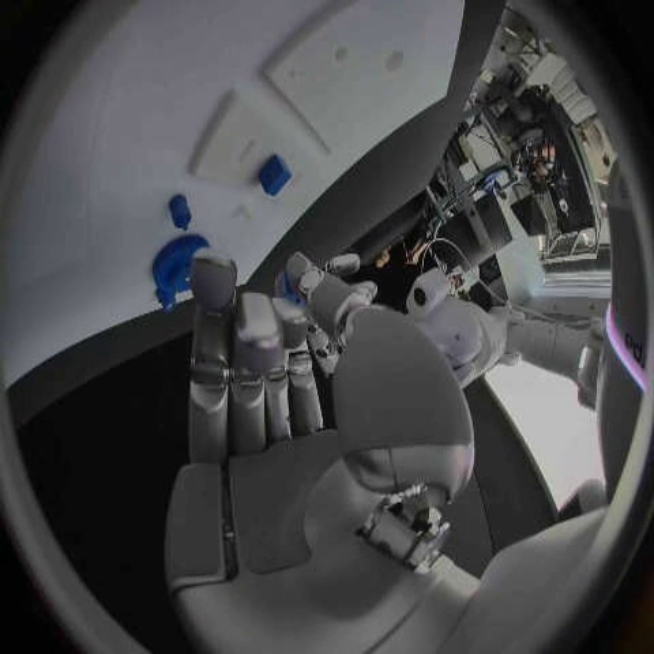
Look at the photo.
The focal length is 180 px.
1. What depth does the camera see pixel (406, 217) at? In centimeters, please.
125.2
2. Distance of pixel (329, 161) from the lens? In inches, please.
6.6
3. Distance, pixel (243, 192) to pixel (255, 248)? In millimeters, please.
111
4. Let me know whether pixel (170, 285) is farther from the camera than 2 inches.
yes
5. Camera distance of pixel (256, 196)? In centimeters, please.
15.3
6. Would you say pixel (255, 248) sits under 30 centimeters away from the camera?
yes
